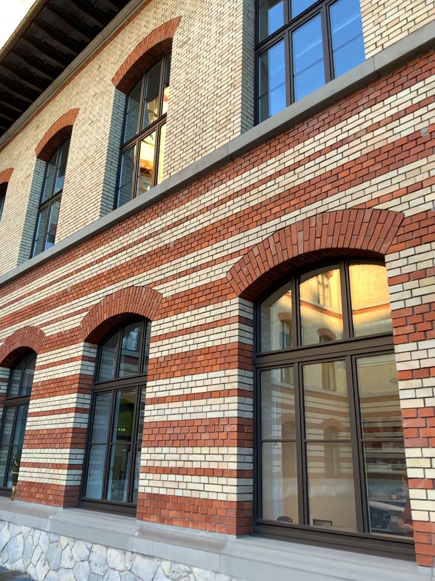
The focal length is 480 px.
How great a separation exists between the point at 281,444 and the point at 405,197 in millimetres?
2564

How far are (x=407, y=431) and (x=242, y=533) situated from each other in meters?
1.90

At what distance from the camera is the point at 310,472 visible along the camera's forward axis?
444cm

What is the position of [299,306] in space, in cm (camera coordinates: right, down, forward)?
(84, 23, 492)

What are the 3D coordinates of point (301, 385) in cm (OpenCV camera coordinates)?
(83, 100, 473)

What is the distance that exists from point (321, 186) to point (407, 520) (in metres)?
3.02

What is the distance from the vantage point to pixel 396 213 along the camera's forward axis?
4.13 metres

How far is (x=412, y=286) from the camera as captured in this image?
3.81 metres

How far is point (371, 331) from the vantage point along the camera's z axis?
14.0 feet

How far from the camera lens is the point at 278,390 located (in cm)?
486

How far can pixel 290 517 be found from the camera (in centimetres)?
436

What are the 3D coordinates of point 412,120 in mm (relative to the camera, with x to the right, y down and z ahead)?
(1735, -1452, 4258)

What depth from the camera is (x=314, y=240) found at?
15.5 feet

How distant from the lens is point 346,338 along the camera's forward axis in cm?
441

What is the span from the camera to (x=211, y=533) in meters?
4.53
